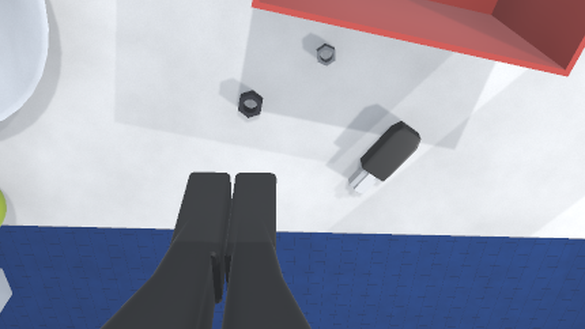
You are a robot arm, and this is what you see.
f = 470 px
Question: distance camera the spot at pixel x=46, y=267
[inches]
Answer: About 64in.

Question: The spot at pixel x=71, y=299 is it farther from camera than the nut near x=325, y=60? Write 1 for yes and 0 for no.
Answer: 1

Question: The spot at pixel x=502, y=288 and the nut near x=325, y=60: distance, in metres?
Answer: About 1.68m.

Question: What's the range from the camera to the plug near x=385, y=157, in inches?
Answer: About 11in.

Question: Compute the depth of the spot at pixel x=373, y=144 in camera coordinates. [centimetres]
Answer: About 28cm.

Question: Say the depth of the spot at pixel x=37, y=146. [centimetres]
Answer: About 29cm.

